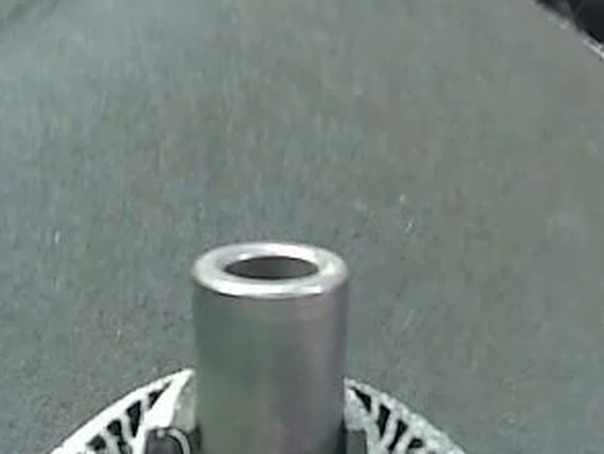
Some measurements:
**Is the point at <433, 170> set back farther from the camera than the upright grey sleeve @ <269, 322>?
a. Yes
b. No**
a. Yes

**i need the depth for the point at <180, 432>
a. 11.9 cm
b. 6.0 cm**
a. 11.9 cm

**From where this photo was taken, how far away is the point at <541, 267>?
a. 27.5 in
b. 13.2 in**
b. 13.2 in

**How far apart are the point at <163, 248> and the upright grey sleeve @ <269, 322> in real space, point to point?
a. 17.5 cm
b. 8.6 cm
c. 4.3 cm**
a. 17.5 cm

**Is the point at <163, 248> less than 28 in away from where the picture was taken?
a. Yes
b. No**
a. Yes

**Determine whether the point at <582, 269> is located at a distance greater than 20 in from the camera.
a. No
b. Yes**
a. No

